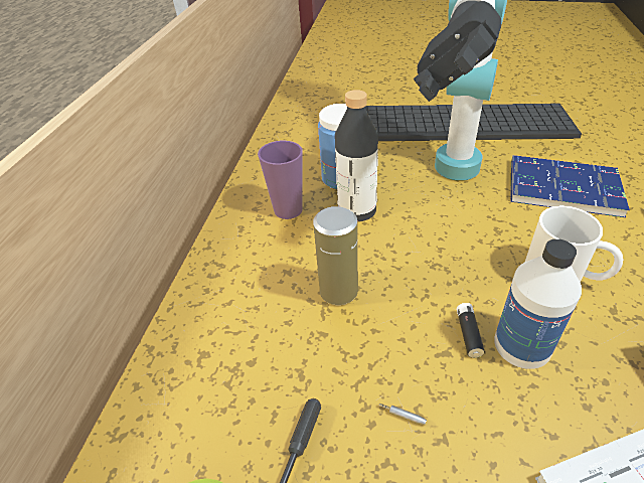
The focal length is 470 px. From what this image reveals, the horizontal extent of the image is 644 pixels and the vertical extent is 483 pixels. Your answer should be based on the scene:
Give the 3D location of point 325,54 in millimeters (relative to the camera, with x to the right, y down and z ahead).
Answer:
(11, -509, 1278)

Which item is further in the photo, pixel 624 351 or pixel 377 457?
pixel 624 351

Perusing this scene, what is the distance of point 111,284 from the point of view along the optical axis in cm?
74.9

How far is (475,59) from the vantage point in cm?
44.6

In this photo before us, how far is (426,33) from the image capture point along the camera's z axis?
53.89 inches

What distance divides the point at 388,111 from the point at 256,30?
1.793 ft

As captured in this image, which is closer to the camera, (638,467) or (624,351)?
(638,467)

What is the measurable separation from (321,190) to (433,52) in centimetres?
37.0

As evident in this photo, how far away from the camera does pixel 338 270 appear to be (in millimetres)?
581

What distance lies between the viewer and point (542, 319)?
1.571ft

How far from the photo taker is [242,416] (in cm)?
52.7

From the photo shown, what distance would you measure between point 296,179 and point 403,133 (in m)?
0.313

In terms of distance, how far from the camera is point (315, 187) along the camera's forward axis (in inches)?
32.77

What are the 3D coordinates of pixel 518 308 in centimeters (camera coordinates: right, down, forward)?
(21.4, 7.3, 49.4)

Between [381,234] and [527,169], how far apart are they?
309 mm

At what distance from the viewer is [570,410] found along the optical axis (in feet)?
1.642

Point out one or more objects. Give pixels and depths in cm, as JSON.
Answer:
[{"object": "can", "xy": [336, 255], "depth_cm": 56.3}, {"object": "plug", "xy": [405, 414], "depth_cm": 50.4}, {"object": "battery", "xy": [470, 330], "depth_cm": 56.3}, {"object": "screwdriver", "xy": [302, 435], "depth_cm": 48.8}]
